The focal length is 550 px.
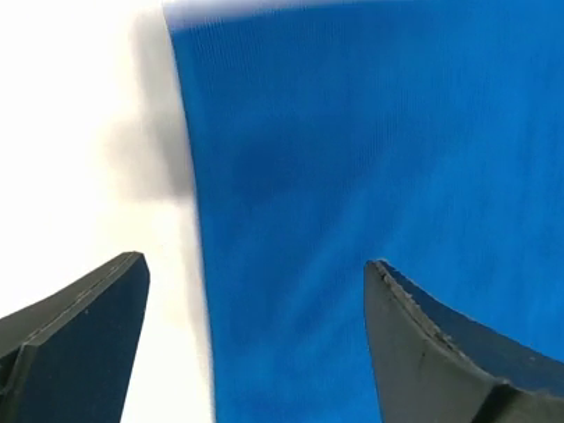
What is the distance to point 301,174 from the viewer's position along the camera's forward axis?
216 mm

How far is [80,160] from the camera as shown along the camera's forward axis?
199mm

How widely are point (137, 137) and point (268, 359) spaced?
4.46 inches

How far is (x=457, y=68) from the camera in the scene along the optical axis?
215 mm

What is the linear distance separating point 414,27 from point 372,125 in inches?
1.57

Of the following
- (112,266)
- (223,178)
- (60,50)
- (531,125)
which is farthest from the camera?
(531,125)

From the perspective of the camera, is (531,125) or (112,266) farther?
(531,125)

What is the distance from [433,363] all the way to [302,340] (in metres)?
0.165

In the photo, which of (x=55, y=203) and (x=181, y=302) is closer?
(x=55, y=203)

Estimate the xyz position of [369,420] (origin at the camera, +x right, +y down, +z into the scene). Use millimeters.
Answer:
(43, 104, 272)

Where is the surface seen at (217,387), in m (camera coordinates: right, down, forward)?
(-0.029, 0.079, 0.245)

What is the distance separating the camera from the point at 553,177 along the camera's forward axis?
243 mm

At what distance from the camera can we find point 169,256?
8.68 inches

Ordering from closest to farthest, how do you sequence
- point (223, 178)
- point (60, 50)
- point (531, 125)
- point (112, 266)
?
point (112, 266), point (60, 50), point (223, 178), point (531, 125)

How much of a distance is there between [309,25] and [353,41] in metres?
0.017

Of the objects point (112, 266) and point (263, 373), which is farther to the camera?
point (263, 373)

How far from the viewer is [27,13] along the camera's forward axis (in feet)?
0.585

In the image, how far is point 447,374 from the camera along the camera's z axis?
7.8 cm

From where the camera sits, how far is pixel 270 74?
0.654ft

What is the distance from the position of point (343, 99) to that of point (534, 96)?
0.083 m

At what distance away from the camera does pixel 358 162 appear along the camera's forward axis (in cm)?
21.9

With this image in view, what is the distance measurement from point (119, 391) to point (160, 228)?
0.097m

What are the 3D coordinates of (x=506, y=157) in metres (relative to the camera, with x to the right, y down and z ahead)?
(0.095, -0.023, 0.234)
